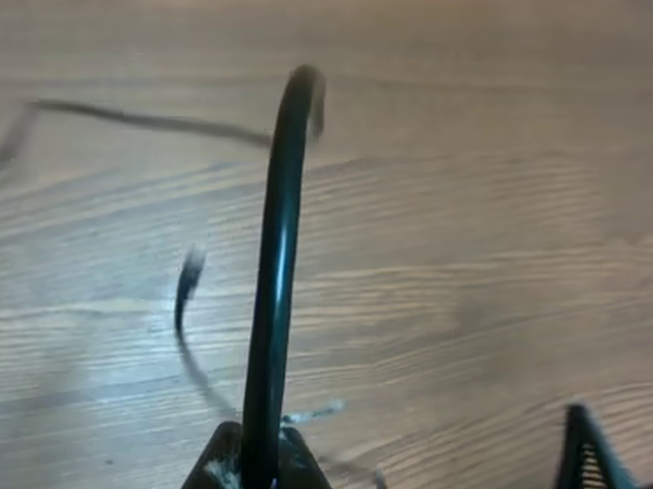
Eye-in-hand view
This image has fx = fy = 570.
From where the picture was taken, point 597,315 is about 70 centimeters away.
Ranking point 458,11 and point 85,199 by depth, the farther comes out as point 458,11.
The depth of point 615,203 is 76 centimeters.
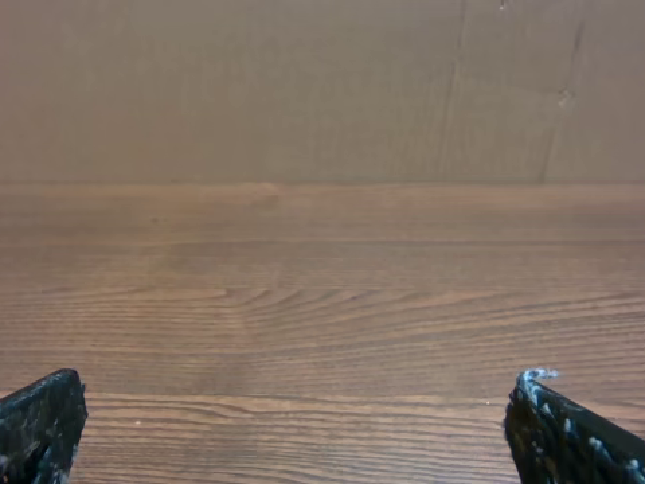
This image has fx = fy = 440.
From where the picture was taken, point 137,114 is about 58 centimeters away.
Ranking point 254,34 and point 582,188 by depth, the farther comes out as point 582,188.
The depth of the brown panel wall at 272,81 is 55 centimeters.
